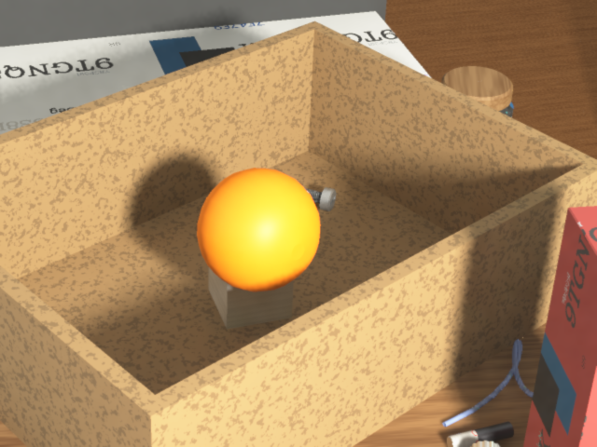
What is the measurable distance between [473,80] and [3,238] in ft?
1.265

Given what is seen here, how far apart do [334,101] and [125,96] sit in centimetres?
20.1

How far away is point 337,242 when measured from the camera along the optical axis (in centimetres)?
101.4

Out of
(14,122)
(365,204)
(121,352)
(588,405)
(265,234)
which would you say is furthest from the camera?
(14,122)

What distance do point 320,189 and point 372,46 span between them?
290 millimetres

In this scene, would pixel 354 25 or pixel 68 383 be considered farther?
pixel 354 25

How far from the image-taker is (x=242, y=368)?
0.707 meters

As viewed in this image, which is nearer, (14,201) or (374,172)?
(14,201)

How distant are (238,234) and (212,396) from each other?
155 mm

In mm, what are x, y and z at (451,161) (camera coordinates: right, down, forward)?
(120, -48, 1000)

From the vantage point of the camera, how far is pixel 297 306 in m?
0.943

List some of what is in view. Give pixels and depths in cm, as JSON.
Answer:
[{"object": "battery", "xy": [481, 435], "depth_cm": 82.8}]

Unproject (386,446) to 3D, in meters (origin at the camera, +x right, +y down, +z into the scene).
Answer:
(0.057, 0.144, 0.829)

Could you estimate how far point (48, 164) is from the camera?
0.930 metres

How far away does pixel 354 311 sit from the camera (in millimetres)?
759

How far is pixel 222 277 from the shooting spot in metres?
0.853

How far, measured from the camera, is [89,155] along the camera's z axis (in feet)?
3.130

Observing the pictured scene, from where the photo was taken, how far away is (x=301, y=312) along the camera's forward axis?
3.077 ft
